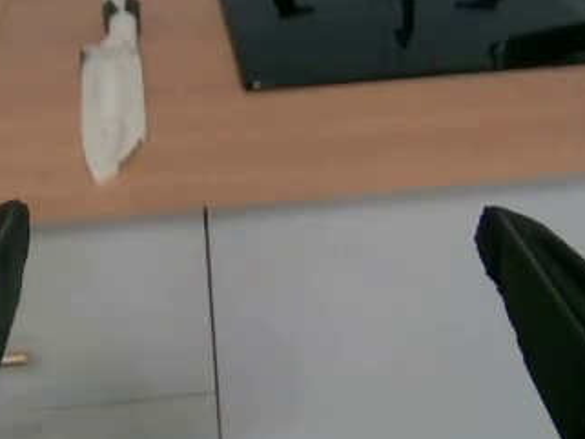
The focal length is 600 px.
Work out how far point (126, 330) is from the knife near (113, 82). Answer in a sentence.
The distance is about 20.9 cm.
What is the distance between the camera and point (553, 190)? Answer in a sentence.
It's about 43.6 cm away.
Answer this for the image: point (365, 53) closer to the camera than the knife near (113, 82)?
nope
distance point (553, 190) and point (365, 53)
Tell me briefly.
approx 16.1 cm
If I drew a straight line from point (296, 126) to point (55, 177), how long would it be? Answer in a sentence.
They're about 15.1 cm apart.
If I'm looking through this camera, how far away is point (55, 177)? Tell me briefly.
33.5 cm.
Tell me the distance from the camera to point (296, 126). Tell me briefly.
Close to 38.2 cm.
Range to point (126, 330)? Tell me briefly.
Roughly 48.0 cm from the viewpoint.
